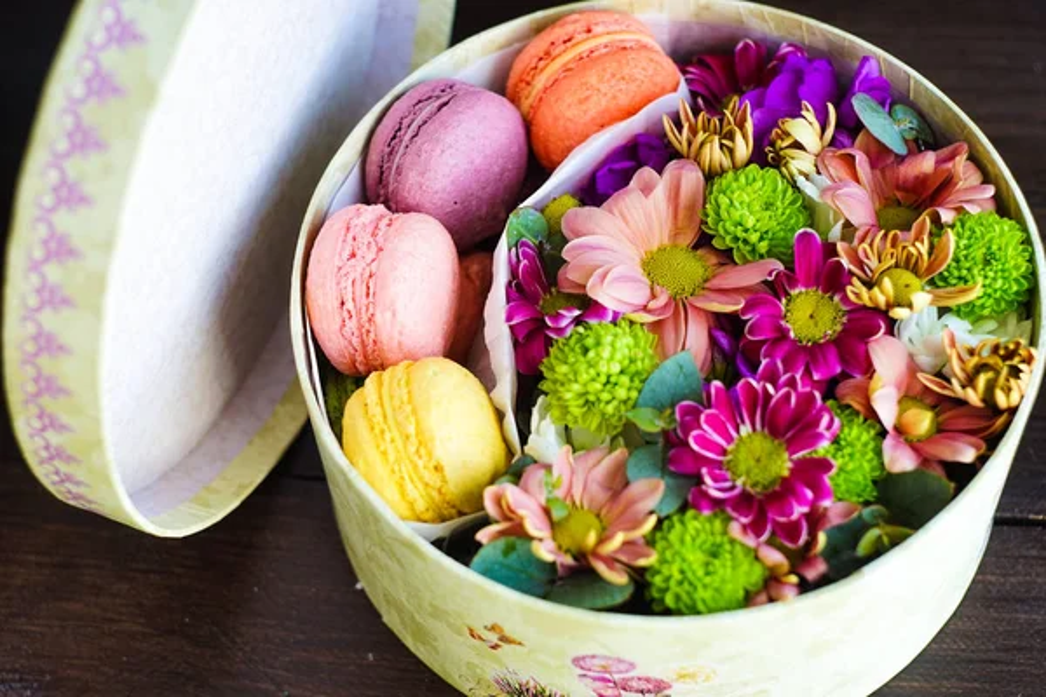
> How far does the point at (959, 53) lie from the point of view of this shot in millimeters?
Close to 640 millimeters.
> Kindly provide the distance between the orange macaron @ (586, 79) and the yellow macaron @ (426, 439). (in millimeters)
Estimated: 125 millimeters.
> What's the range from the camera to the orange macaron @ (586, 79) in millimeters?
It's roughly 525 millimeters from the lens.
> Measure the straight-line distance from the pink macaron @ (382, 288) to the purple macaron @ (450, 159). (in millimeters)
About 51 millimeters.
